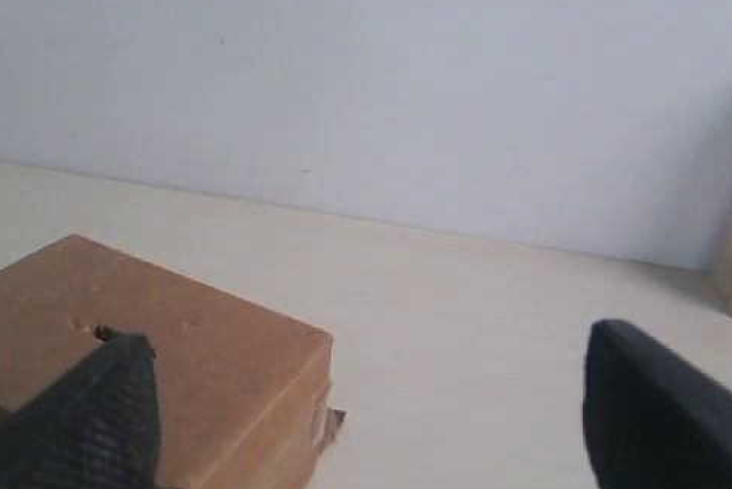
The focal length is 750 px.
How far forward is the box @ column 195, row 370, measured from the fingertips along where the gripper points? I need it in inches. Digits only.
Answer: 8.8
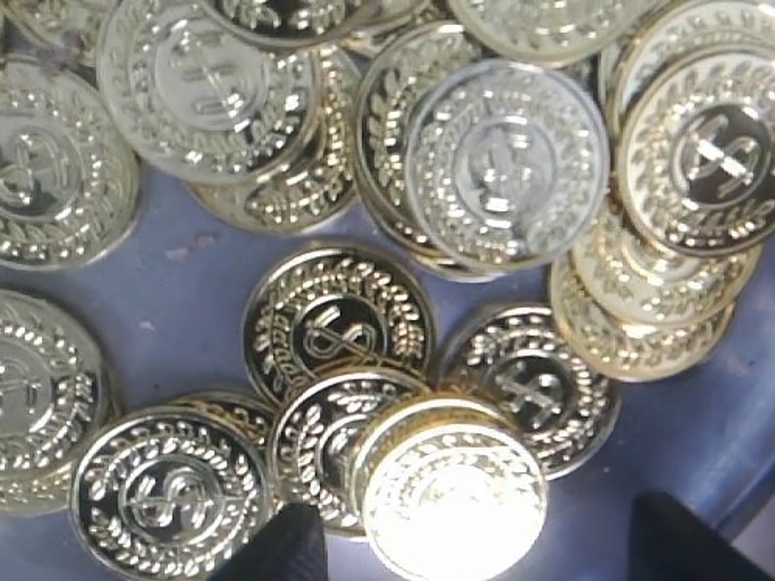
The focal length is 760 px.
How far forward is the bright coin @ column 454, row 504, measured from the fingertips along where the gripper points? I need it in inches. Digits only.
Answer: 0.8
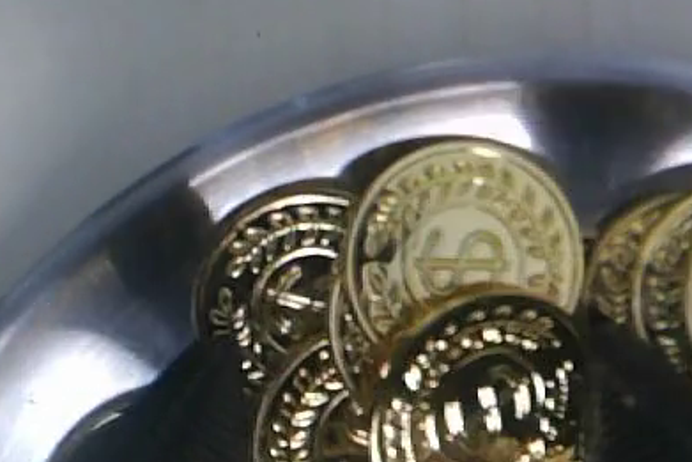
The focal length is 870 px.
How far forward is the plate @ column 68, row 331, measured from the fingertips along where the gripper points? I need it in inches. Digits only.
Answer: 0.4
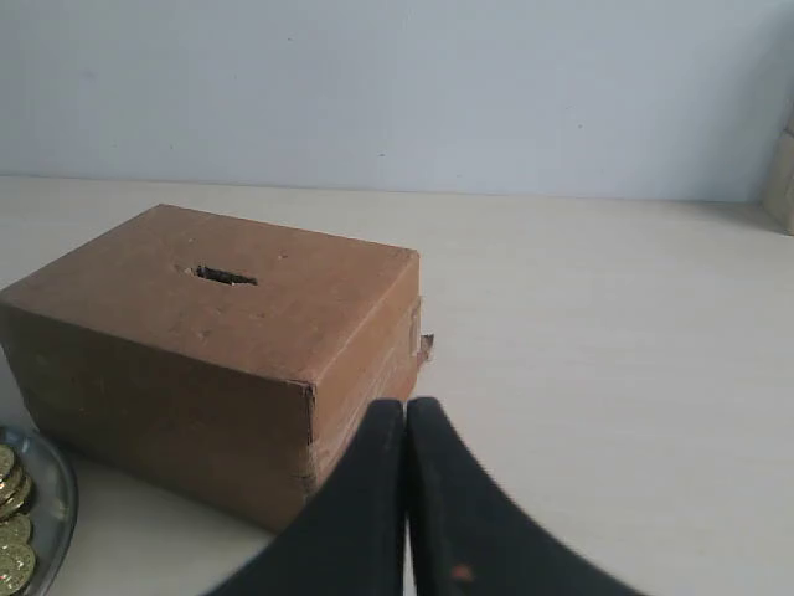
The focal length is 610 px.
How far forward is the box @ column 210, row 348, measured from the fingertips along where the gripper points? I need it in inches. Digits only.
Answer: 6.2
